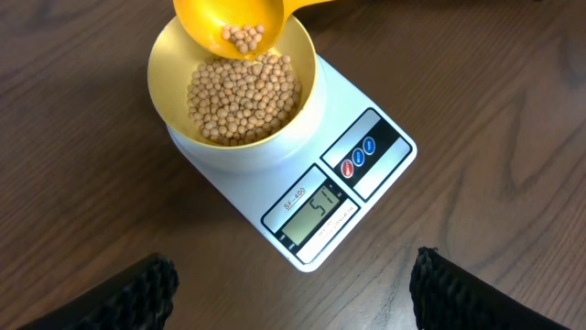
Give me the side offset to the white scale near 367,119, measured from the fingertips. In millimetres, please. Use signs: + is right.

65

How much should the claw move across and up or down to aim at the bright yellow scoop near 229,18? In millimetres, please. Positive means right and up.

-51, 73

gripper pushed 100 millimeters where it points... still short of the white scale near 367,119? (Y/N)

Y

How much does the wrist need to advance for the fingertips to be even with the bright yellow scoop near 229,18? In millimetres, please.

186

